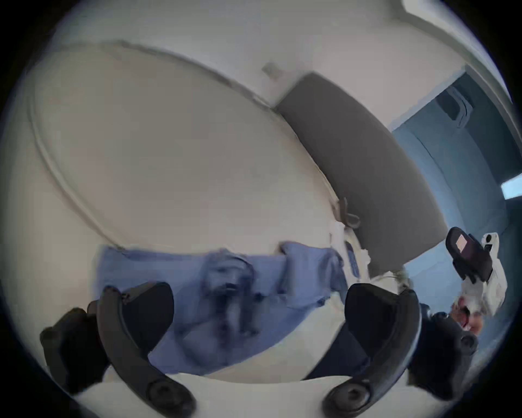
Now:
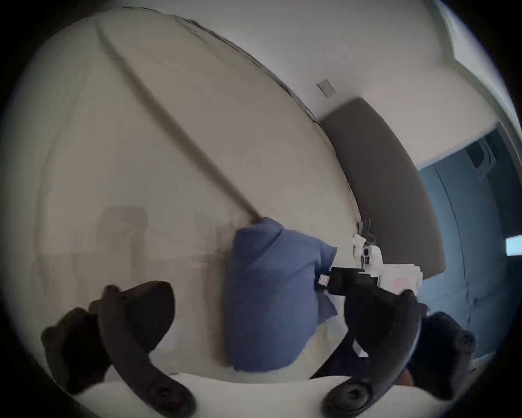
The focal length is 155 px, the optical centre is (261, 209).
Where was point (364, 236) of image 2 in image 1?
[342, 219]
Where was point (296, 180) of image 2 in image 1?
[212, 179]
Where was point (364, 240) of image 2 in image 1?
[342, 225]
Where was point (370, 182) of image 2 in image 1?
[339, 156]
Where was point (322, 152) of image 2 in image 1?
[273, 138]
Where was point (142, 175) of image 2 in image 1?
out of view
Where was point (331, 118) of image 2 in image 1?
[285, 101]
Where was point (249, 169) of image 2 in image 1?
[131, 188]
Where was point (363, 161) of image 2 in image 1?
[328, 136]
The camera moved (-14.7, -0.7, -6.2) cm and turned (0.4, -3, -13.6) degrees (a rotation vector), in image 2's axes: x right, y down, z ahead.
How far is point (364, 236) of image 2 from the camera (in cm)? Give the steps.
Same point in image 1: (342, 219)
Lens distortion: too large to triangulate
Depth by eye: about 66.5 cm
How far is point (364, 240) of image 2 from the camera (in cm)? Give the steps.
Same point in image 1: (342, 225)
Lens distortion: too large to triangulate
Depth by eye: about 59.8 cm
